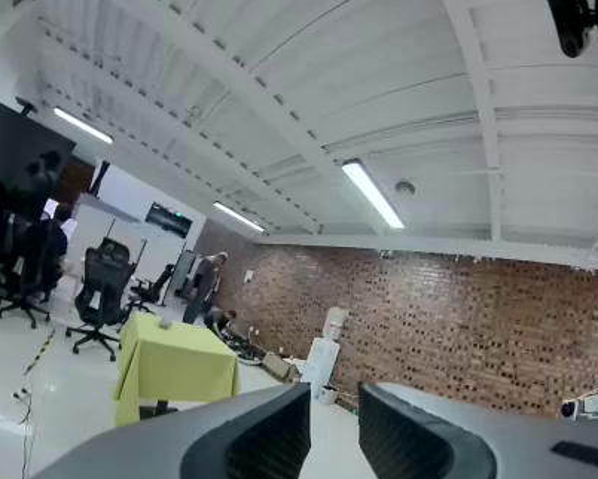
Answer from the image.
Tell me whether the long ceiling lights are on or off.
The long ceiling lights are on.
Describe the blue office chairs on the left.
The office chairs on the left are black, not blue.
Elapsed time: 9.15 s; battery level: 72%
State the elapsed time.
The elapsed time is 9.15 s.
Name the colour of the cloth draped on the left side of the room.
The draped cloth is yellow-green.
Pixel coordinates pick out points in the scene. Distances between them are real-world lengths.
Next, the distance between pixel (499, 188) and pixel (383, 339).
2.27 meters
